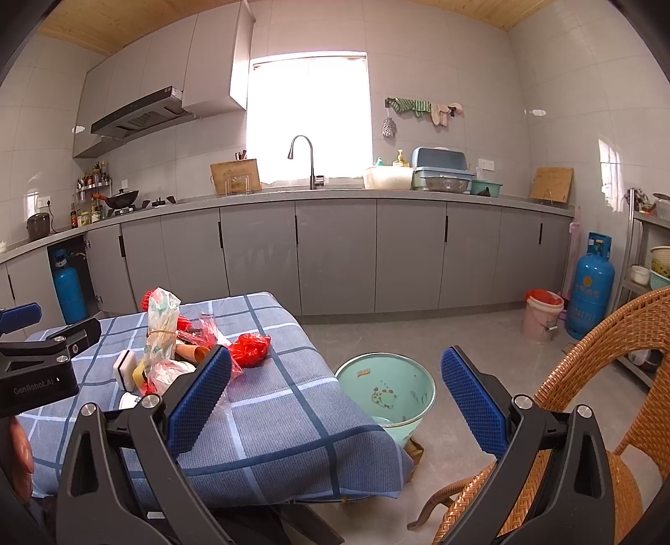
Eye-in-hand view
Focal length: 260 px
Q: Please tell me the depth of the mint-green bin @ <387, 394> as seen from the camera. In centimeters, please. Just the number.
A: 62
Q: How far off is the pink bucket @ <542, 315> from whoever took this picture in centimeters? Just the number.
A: 109
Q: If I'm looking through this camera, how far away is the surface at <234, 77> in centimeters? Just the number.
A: 126
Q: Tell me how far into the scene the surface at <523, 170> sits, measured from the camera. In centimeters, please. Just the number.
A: 175
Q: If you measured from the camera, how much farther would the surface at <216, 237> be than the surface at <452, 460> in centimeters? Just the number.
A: 72
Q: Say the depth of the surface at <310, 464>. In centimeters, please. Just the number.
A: 25
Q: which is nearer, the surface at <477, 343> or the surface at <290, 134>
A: surface at <477, 343>
